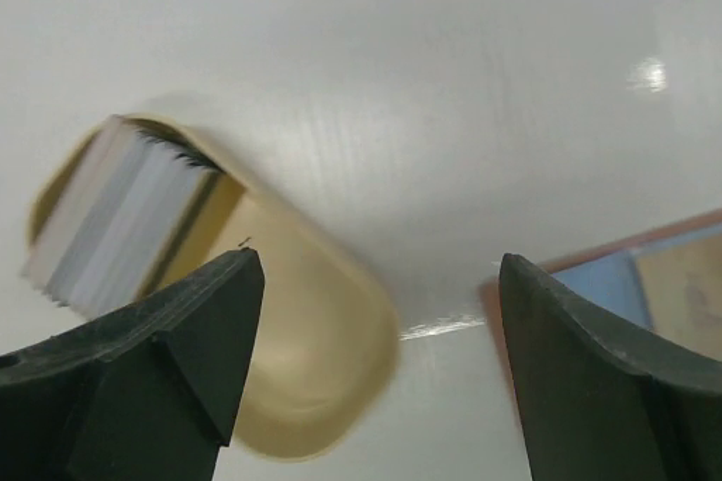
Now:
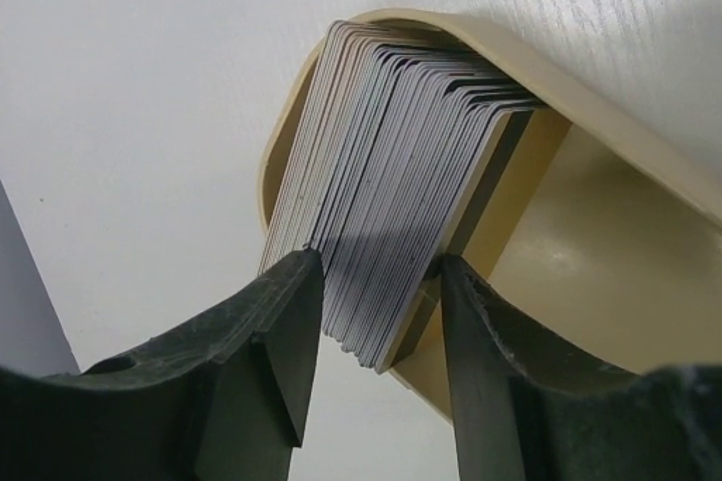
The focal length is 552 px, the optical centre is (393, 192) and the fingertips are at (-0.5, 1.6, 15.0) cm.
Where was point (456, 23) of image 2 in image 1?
[189, 130]
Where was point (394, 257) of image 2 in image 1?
[132, 253]
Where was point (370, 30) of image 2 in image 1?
[133, 121]
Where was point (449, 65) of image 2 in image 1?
[177, 146]
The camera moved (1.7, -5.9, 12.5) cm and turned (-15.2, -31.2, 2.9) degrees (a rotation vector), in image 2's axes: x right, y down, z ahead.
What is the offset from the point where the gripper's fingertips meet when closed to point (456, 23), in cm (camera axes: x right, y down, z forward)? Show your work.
Same point in image 1: (189, 130)
Lens distortion: small
Corrected for the turn = (189, 130) rotated by (15.2, 31.2, -2.9) degrees = (491, -20)
Shift in y = -20 - 23 = -43 px
Pixels from centre = -20 - 192 = -212 px
Depth = (focal length × move down - pixels from centre × move ahead) / shift = (552 × (-5.9) - (-212) × 12.5) / (-43) = (-3256.8 - (-2650)) / (-43) = -606.8 / (-43) = 14.1 cm
Right of the camera = (x - centre x) × depth / focal length = (456 - 393) × 14.1 / 552 = 1.6 cm
Down from the camera = (y - centre y) × depth / focal length = (23 - 192) × 14.1 / 552 = -4.3 cm
Offset = (right, down, depth) - fingertips = (1.6, -4.3, 14.1) - (-0.5, 1.6, 15.0) = (2.1, -5.9, -0.9) cm
Between the fingers? no
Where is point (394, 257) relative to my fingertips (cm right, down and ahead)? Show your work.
Same point in image 1: (132, 253)
Lens distortion: small
Corrected for the turn = (132, 253) rotated by (15.2, 31.2, -2.9) degrees = (450, 108)
Shift in y = 108 - 257 = -149 px
Pixels from centre = 108 - 192 = -84 px
Depth = (focal length × move down - pixels from centre × move ahead) / shift = (552 × (-5.9) - (-84) × 12.5) / (-149) = (-3256.8 - (-1050)) / (-149) = -2206.8 / (-149) = 14.8 cm
Right of the camera = (x - centre x) × depth / focal length = (394 - 393) × 14.8 / 552 = 0.0 cm
Down from the camera = (y - centre y) × depth / focal length = (257 - 192) × 14.8 / 552 = 1.7 cm
Offset = (right, down, depth) - fingertips = (0.0, 1.7, 14.8) - (-0.5, 1.6, 15.0) = (0.5, 0.1, -0.2) cm
Between the fingers? yes
